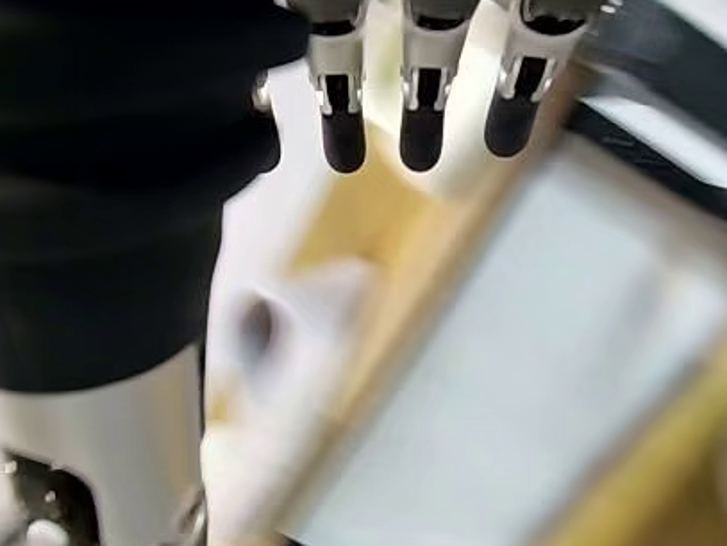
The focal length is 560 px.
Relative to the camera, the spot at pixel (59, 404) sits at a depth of 59 mm.
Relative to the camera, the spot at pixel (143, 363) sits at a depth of 61 mm.
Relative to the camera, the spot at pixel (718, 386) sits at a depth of 462 mm.
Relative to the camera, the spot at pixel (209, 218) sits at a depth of 59 mm.
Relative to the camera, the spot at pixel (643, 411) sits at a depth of 482 mm.
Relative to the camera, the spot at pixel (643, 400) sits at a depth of 481 mm.
